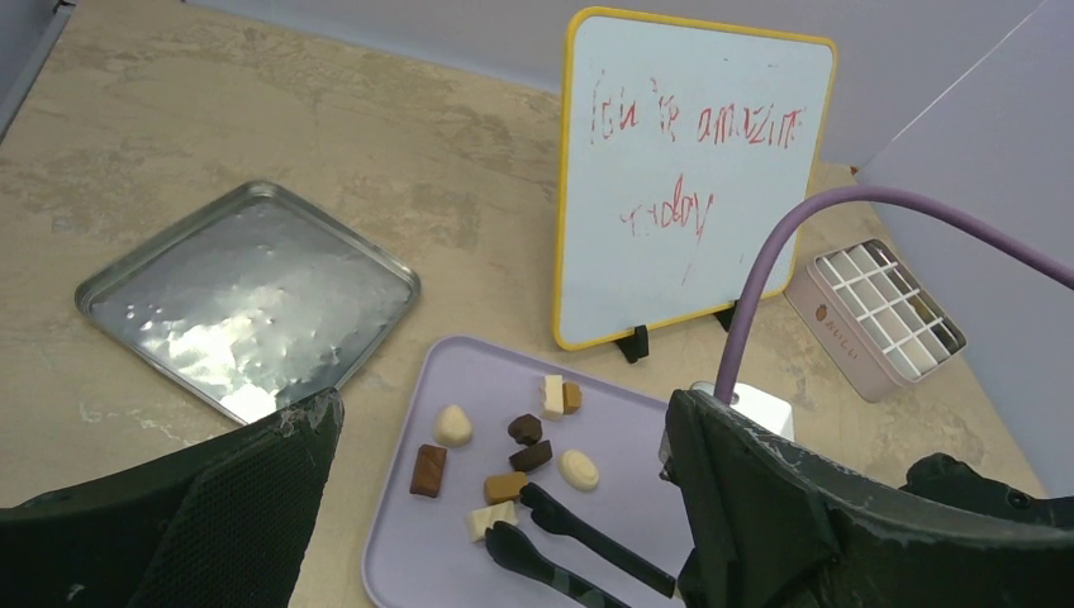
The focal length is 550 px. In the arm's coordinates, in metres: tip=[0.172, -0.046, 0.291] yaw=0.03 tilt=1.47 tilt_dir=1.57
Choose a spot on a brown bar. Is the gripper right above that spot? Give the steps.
Brown bar: at (431, 461)
Where the gripper would land: (388, 581)
Error right in the image: about 0.016 m
Error up in the image: about 0.080 m
Image right, in the arm's axes = (cos(yaw), sin(yaw)) = (cos(0.03), sin(0.03)) = (1.000, 0.030)
Image up, in the arm's axes = (-sin(yaw), cos(yaw)) = (-0.030, 1.000)
Move = error right * image right + error up * image up = 0.016 * (1.000, 0.030) + 0.080 * (-0.030, 1.000) = (0.014, 0.080) m
New position = tip + move = (0.172, -0.046) + (0.014, 0.080) = (0.186, 0.034) m
Distance to move = sqrt(0.014^2 + 0.080^2) = 0.081 m
Lined up (within 0.02 m)? 0.081 >= 0.02, so no
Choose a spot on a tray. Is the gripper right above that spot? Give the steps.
Tray: at (259, 298)
Where the gripper would land: (388, 581)
Error right in the image: about -0.136 m
Error up in the image: about 0.196 m
Image right, in the arm's axes = (cos(yaw), sin(yaw)) = (cos(0.03), sin(0.03)) = (1.000, 0.030)
Image up, in the arm's axes = (-sin(yaw), cos(yaw)) = (-0.030, 1.000)
Move = error right * image right + error up * image up = -0.136 * (1.000, 0.030) + 0.196 * (-0.030, 1.000) = (-0.142, 0.192) m
New position = tip + move = (0.172, -0.046) + (-0.142, 0.192) = (0.030, 0.146) m
Distance to move = sqrt((-0.142)^2 + 0.192^2) = 0.239 m
Lined up (within 0.02 m)? 0.239 >= 0.02, so no
